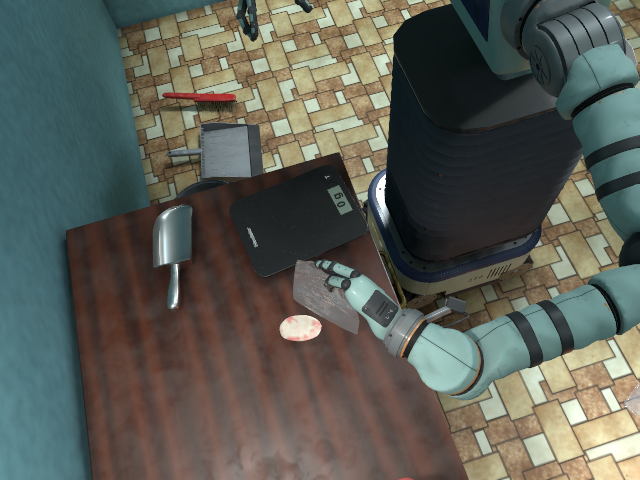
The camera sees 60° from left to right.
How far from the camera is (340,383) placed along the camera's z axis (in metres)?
0.901

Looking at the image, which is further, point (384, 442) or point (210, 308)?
point (210, 308)

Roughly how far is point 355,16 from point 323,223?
1634 millimetres

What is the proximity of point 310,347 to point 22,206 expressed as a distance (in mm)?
535

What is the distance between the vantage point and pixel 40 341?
2.789ft

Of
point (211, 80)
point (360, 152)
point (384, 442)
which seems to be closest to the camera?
point (384, 442)

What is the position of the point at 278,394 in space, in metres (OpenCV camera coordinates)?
(-0.067, 0.249, 0.899)

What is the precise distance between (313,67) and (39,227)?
1.512 metres

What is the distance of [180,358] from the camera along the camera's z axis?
3.069ft

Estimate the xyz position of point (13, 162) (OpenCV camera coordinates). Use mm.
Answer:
(-521, -132, 946)

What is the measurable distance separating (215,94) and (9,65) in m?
1.113

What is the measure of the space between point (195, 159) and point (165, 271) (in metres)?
1.139

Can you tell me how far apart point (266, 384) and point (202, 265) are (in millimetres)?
249

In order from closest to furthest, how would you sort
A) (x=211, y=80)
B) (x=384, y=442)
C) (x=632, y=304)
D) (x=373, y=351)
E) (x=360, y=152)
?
1. (x=632, y=304)
2. (x=384, y=442)
3. (x=373, y=351)
4. (x=360, y=152)
5. (x=211, y=80)

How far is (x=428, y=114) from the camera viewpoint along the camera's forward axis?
1.044 m

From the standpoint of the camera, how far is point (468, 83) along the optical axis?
1067 millimetres

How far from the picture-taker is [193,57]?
230.7 centimetres

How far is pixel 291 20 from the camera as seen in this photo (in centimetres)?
237.0

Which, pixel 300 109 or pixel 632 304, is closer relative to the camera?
pixel 632 304

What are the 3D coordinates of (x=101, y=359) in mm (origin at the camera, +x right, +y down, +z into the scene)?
(-370, 202, 942)

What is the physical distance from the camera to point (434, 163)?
1166mm

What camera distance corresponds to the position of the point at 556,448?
1.560 meters

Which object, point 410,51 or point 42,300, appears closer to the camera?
point 42,300
